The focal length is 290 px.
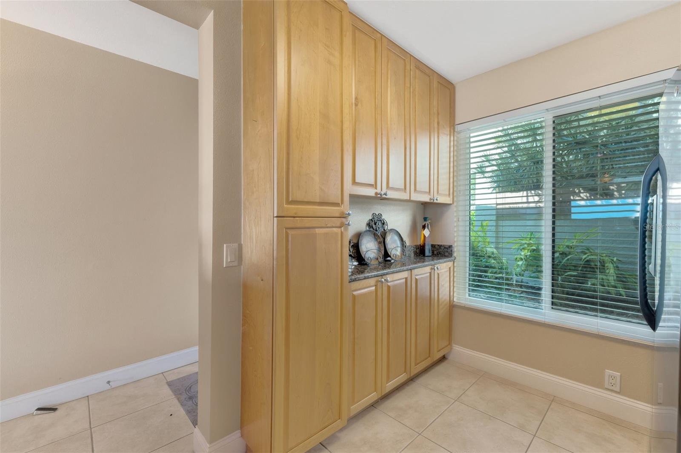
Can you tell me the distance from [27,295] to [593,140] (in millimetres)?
4205

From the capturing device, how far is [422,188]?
248 centimetres

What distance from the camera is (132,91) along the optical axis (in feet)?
8.12

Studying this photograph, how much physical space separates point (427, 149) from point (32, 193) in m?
3.01

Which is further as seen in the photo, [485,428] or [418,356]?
[418,356]

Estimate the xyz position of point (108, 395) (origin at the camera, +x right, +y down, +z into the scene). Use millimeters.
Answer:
(-1781, 1297, 2234)

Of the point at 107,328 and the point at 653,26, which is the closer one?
the point at 653,26

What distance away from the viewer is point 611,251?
6.70ft

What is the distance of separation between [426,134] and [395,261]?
1121mm

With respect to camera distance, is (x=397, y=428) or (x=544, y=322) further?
(x=544, y=322)

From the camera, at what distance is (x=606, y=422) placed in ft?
6.25

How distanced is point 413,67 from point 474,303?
83.6 inches

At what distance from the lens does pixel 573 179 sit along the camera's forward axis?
220cm

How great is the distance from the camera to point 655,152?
189cm

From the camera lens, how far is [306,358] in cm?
150

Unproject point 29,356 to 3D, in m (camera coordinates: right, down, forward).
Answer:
(-2.18, 0.91, 2.04)

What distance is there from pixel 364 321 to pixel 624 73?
2399 millimetres

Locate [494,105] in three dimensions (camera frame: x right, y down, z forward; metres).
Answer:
(1.35, -1.06, 2.55)

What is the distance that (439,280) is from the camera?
8.37 feet

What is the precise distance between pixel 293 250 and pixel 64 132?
214 cm

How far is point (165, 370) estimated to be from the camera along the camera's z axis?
8.59 ft
